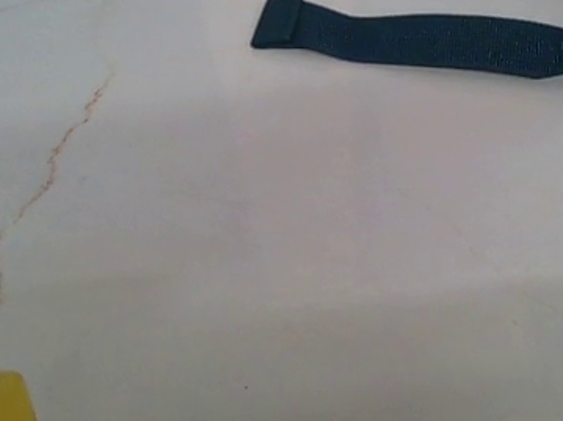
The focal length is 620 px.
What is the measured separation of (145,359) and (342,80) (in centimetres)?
10.9

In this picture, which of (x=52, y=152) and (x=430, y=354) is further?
(x=52, y=152)

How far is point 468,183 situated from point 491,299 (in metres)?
0.037

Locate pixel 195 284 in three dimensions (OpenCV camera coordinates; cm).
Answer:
(-2.3, 2.0, 16.9)

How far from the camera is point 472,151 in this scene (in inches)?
7.26

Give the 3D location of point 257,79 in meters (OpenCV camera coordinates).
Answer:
(-0.008, -0.045, 0.211)

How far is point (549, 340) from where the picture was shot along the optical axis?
149 mm

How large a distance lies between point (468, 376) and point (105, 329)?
92mm

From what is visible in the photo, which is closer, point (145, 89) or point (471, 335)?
point (471, 335)

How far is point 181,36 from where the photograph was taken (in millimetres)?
228

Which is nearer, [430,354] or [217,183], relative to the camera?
[430,354]

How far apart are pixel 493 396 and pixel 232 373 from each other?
6.2cm

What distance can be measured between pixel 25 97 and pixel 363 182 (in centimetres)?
12.2

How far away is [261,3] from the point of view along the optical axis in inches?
9.25

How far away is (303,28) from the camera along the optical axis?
219 mm

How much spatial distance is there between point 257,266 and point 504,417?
72mm

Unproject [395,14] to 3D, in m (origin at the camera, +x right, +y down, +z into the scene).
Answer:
(0.043, -0.073, 0.224)

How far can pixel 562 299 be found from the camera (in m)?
0.155

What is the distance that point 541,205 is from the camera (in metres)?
0.171

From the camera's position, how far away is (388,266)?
166 millimetres

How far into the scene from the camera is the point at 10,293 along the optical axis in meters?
0.174
